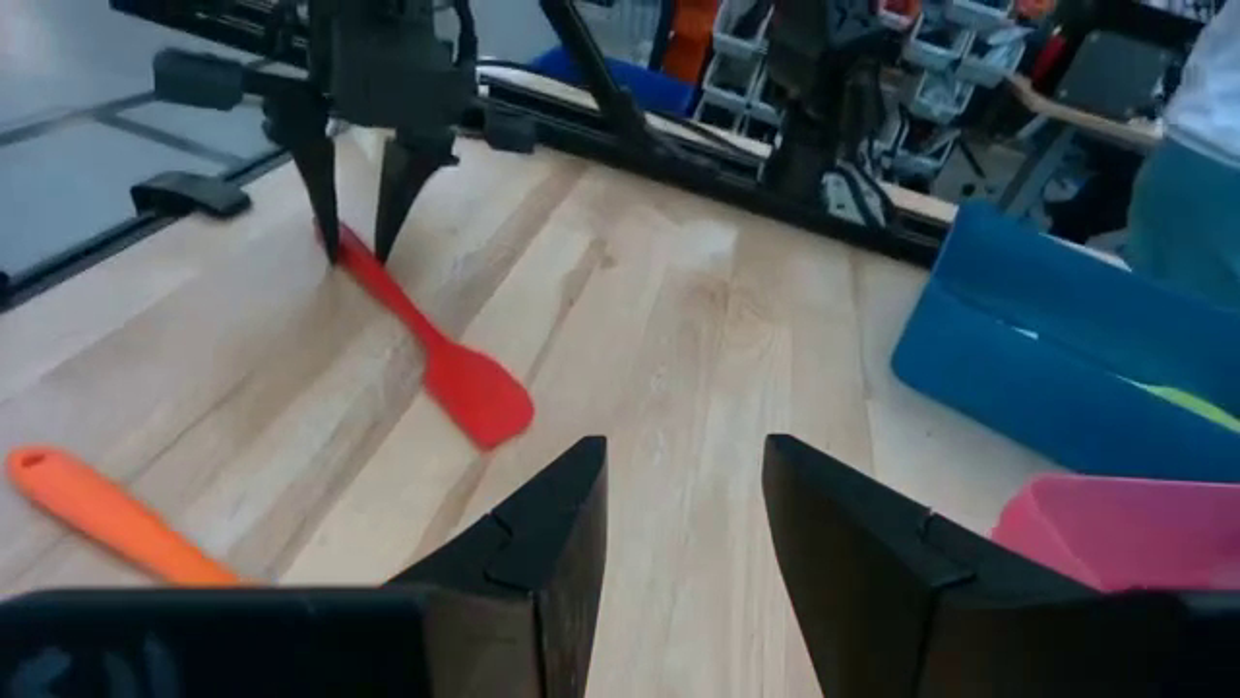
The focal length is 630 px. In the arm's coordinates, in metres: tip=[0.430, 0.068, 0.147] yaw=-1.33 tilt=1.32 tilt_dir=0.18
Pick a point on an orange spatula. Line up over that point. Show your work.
Orange spatula: at (53, 477)
Spot straight below the gripper: below the picture
Error right in the picture ≈ -0.193 m
Error up in the picture ≈ 0.077 m
Picture right, in the arm's axes = (cos(yaw), sin(yaw)) = (cos(-1.33), sin(-1.33)) = (0.238, -0.971)
Picture up, in the arm's axes = (-sin(yaw), cos(yaw)) = (0.971, 0.238)
Move = error right × picture right + error up × picture up = -0.193 × (0.238, -0.971) + 0.077 × (0.971, 0.238) = (0.029, 0.206) m
Target = tip + move = (0.430, 0.068) + (0.029, 0.206) = (0.459, 0.274) m
Length of the move = √(0.029² + 0.206²) = 0.208 m
Lined up already (within 0.02 m)? 0.208 ≥ 0.02, so no
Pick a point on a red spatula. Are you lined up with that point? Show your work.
Red spatula: at (471, 384)
Spot straight below the gripper: below the picture
Error right in the picture ≈ -0.061 m
Error up in the picture ≈ 0.167 m
Picture right, in the arm's axes = (cos(yaw), sin(yaw)) = (cos(-1.33), sin(-1.33)) = (0.238, -0.971)
Picture up, in the arm's axes = (-sin(yaw), cos(yaw)) = (0.971, 0.238)
Move = error right × picture right + error up × picture up = -0.061 × (0.238, -0.971) + 0.167 × (0.971, 0.238) = (0.148, 0.099) m
Target = tip + move = (0.430, 0.068) + (0.148, 0.099) = (0.578, 0.167) m
Length of the move = √(0.148² + 0.099²) = 0.178 m
Lined up (within 0.02 m)? 0.178 ≥ 0.02, so no
